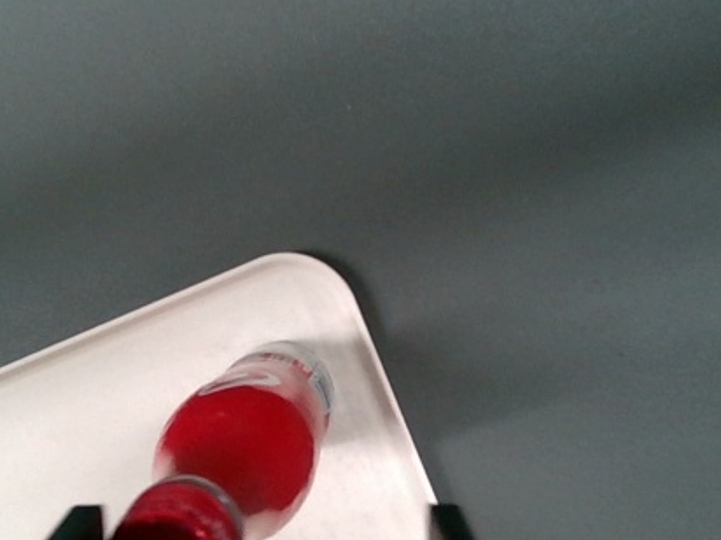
Q: How far off is point (x=289, y=18) from whoever took this picture (mm)? Number only.
A: 318
Q: How far would I have to move to get from point (x=716, y=413) to point (x=289, y=18) in a straight line (mm)? Number only.
A: 267
Q: Could you work out the distance between point (x=277, y=257) and point (x=434, y=282) (mm)? Number only.
A: 74
Q: i need the depth for point (x=688, y=250)
Report lengths in mm. Number only.
A: 316
Q: distance camera point (x=434, y=282)
Report lengths in mm. Number only.
A: 318
Q: Quick one: depth of point (x=543, y=49) (mm)? Number only.
A: 316
